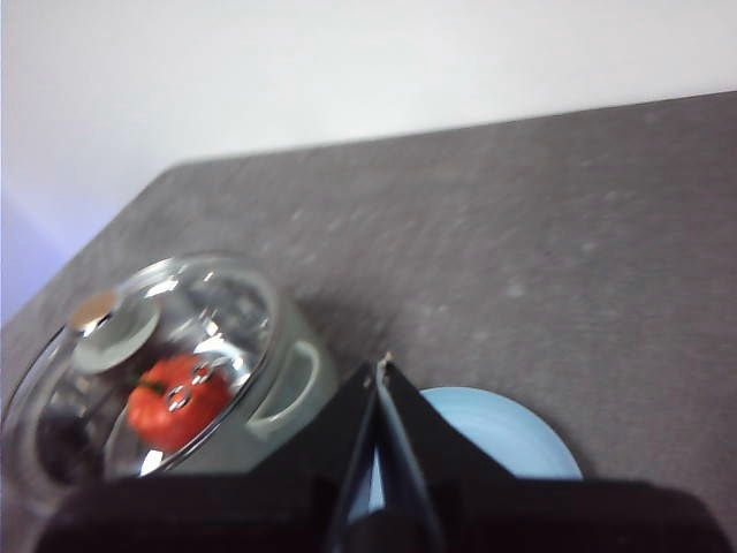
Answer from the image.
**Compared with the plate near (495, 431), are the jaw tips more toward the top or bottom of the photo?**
top

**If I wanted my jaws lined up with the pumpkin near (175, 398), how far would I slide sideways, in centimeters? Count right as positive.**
-15.8

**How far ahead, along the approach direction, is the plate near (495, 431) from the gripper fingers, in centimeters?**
22.0

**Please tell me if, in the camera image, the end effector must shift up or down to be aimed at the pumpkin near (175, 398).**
down

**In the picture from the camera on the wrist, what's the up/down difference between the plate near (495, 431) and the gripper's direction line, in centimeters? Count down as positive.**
18.9

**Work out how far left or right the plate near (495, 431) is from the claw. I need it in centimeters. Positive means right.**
9.3

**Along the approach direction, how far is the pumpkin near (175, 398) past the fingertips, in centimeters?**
23.0

